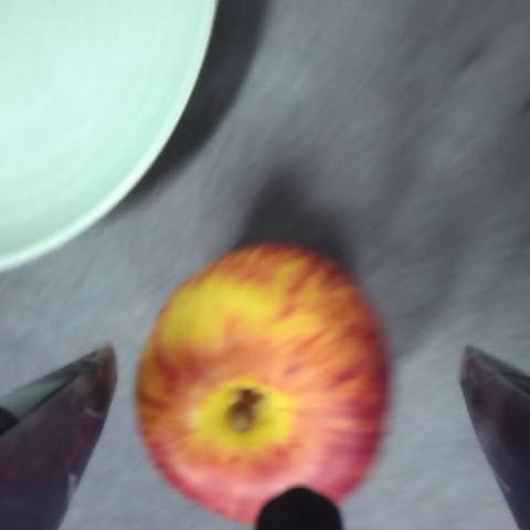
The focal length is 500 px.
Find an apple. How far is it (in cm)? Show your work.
Position in the image: (262, 385)
Endpoints: (137, 412), (387, 351)
Size in pixels = sqrt((387 - 137)**2 + (412 - 351)**2) = 257 px
Real size ~ 6.6 cm
Distance = focal length * real size / size in pixels = 500 * 6.6 / 257 = 12.8 cm
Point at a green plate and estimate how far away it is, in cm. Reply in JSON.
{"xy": [60, 96], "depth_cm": 16.8}
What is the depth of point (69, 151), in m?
0.170
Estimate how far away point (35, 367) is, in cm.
19.5
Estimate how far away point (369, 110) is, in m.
0.167
